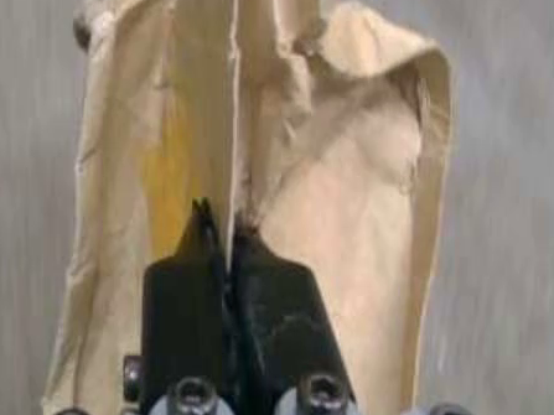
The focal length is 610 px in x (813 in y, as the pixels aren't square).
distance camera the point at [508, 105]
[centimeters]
57.3 centimeters.
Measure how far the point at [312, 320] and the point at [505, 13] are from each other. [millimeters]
Looks like 601 millimeters.
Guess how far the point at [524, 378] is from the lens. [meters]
Estimated at 0.422 meters.
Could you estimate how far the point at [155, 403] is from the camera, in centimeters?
The depth is 9.2 centimeters.
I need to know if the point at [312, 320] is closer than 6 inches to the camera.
Yep.
